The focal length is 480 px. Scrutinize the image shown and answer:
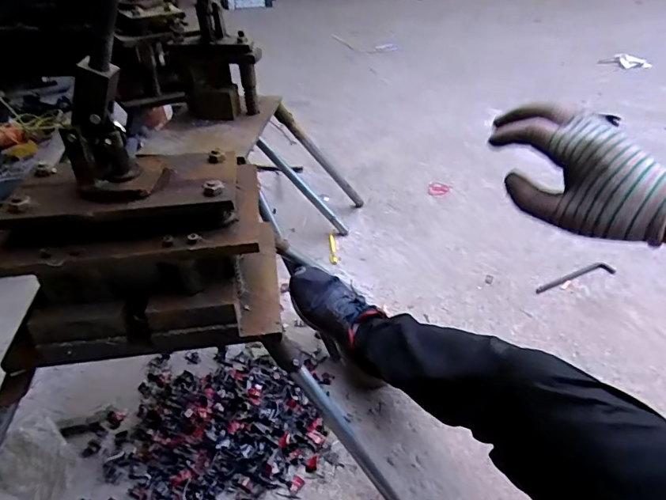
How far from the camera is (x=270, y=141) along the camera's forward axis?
1.787 m

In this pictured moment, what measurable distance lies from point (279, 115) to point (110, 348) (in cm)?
73.3

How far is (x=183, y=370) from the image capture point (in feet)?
3.252

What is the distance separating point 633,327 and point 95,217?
1.071 meters

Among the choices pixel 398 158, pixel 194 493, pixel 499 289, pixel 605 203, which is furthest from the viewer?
pixel 398 158

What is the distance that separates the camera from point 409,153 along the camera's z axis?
176.0 cm

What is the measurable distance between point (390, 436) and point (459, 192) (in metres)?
0.886

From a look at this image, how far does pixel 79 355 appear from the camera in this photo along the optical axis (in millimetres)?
616

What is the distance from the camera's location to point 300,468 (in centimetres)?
82.0

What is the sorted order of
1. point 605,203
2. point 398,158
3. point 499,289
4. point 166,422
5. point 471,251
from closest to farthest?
1. point 605,203
2. point 166,422
3. point 499,289
4. point 471,251
5. point 398,158

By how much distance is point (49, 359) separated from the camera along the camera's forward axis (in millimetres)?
612

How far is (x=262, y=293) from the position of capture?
70.7cm

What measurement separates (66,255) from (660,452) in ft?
2.134

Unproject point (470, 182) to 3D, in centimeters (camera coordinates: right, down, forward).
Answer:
(44.5, -21.9, 156.1)

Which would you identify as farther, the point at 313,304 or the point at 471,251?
the point at 471,251

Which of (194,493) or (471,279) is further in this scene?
(471,279)

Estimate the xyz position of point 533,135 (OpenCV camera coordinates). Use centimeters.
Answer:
(17.2, -9.8, 41.1)

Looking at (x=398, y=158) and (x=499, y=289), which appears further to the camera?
(x=398, y=158)

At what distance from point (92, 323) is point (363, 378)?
54.3 centimetres

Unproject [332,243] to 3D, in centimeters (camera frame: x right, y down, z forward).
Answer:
(-0.1, -1.9, 132.3)

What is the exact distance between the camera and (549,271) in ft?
3.835

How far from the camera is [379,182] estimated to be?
1572 mm

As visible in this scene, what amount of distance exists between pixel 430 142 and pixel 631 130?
0.722 metres
